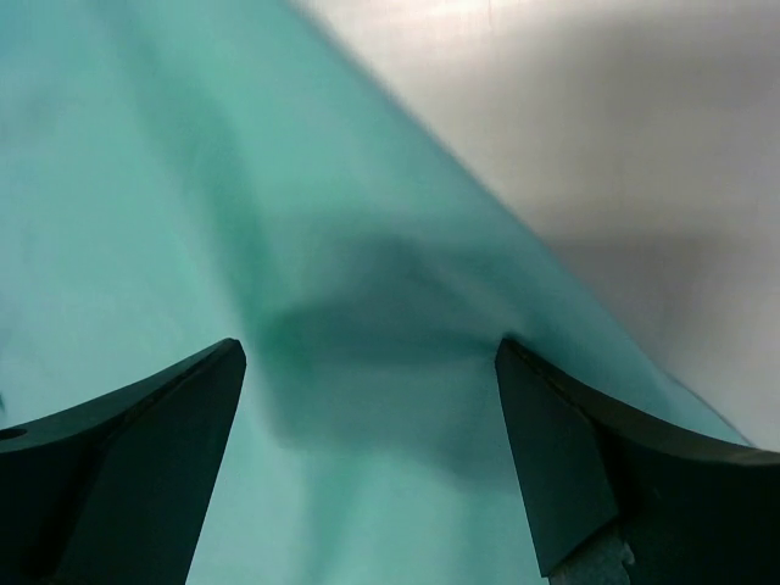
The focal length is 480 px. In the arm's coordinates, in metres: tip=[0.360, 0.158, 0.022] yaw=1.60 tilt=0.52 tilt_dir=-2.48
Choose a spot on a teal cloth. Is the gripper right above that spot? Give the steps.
Teal cloth: pixel (212, 182)
Spot straight below the gripper: (382, 335)
Offset right in the image ≈ -0.058 m
Offset up in the image ≈ 0.047 m
Image right, in the arm's axes = (cos(yaw), sin(yaw)) = (cos(1.60), sin(1.60)) = (-0.029, 1.000)
Image up, in the arm's axes = (-sin(yaw), cos(yaw)) = (-1.000, -0.029)
Move = offset right × image right + offset up × image up = -0.058 × (-0.029, 1.000) + 0.047 × (-1.000, -0.029) = (-0.045, -0.059) m
New position = tip + move = (0.360, 0.158) + (-0.045, -0.059) = (0.315, 0.099) m
Length of the move = √((-0.045)² + (-0.059)²) = 0.074 m
Lined up (within 0.02 m)? 0.074 ≥ 0.02, so no
